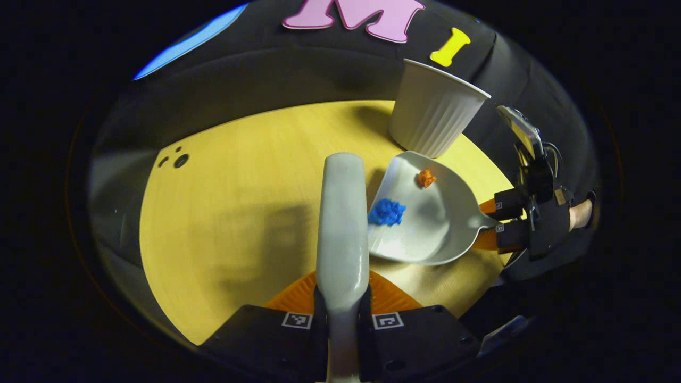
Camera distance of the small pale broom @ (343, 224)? about 11.7 cm
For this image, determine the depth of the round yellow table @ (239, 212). about 21.7 cm
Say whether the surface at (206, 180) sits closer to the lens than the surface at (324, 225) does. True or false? false
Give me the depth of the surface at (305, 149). about 30.6 cm
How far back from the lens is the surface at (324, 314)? about 7.5 cm
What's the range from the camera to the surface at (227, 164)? about 26.8 cm
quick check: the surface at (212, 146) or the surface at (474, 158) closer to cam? the surface at (212, 146)
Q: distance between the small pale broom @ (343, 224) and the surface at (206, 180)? about 28.2 cm
